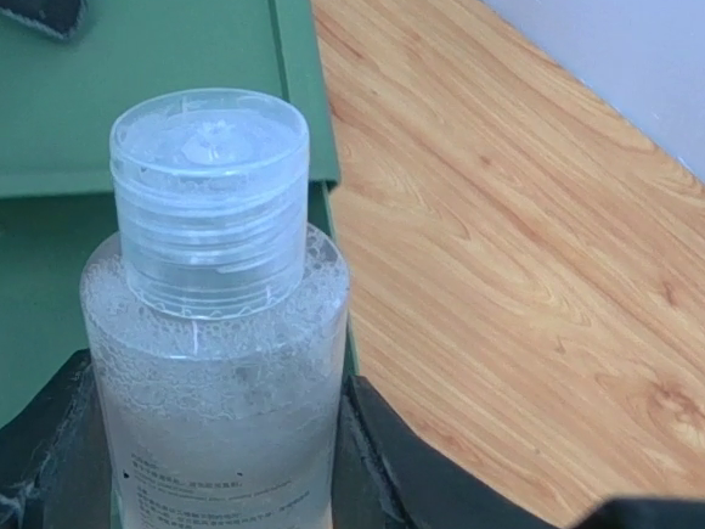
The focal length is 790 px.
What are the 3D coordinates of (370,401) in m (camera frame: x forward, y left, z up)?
(0.123, -0.002, -0.021)

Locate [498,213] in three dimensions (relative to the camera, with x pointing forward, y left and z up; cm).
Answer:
(50.6, -8.8, 3.1)

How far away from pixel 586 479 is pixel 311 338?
16.24 inches

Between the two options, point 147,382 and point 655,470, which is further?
point 655,470

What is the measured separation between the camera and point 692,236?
1.840 ft

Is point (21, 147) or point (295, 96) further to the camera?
point (295, 96)

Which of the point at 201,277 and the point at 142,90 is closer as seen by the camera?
the point at 201,277

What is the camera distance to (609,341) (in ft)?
1.683

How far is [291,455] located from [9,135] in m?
0.120

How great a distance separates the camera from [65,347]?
247 mm

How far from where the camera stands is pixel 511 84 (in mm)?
537

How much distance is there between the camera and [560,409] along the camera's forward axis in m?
0.487

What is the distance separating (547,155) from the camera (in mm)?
533

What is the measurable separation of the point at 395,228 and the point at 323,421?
1.171 feet

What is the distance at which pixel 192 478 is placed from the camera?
116 mm

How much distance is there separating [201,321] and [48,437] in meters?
0.026

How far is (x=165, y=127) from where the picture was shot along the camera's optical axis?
4.28 inches
